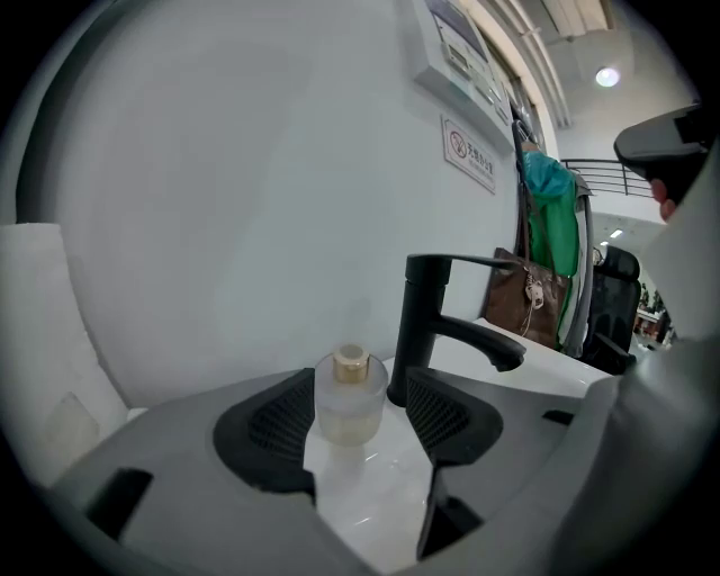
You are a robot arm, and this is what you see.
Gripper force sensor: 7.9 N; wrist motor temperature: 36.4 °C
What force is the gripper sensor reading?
7.9 N
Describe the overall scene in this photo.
A wide-angle view from a gripper looks over a glossy white sink area beside a pale wall, with a frosted bottle between the gripper's jaws and a black faucet nearby. On the right, a brown bag and clothes hang near a black office chair, and a sign and a white panel are mounted on the wall.
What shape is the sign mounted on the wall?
Rectangular
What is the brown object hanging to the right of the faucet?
A bag
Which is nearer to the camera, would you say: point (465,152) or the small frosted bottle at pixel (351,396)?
The small frosted bottle at pixel (351,396)
